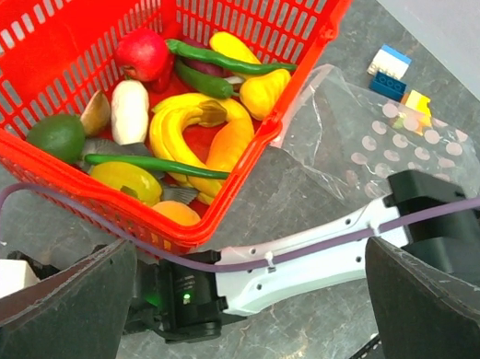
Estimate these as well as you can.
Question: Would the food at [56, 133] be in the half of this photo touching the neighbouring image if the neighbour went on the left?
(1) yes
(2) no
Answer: (1) yes

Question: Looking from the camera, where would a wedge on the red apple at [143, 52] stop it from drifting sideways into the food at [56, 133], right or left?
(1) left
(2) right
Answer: (1) left

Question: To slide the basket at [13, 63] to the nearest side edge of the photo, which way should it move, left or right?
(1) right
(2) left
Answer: (2) left

